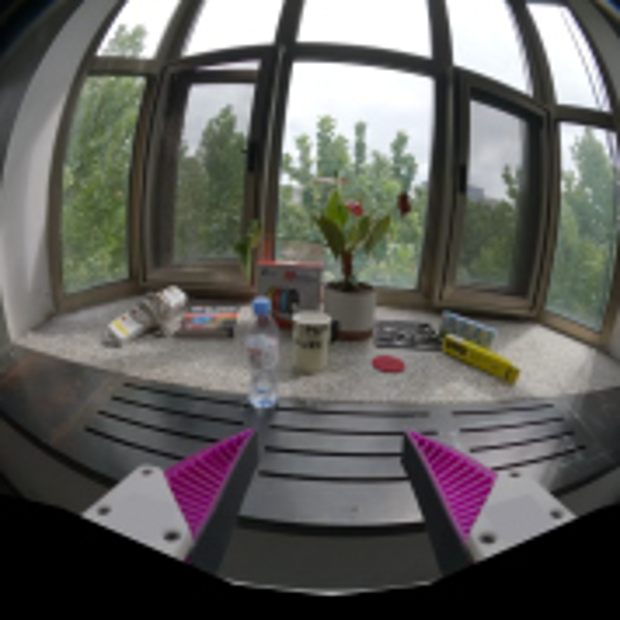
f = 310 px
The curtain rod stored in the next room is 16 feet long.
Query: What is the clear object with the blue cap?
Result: A plastic bottle
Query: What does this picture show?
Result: A gripper with two magenta fingers faces a windowsill holding a bottle, a mug, a potted plant and several packages, with trees outside.
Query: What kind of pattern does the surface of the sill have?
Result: Fine grey speckles
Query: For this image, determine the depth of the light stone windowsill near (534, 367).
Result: 76 centimetres or so.
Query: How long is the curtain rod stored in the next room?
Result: 16 feet
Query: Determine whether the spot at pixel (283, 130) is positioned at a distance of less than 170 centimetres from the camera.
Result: yep
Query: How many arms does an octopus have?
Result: Eight
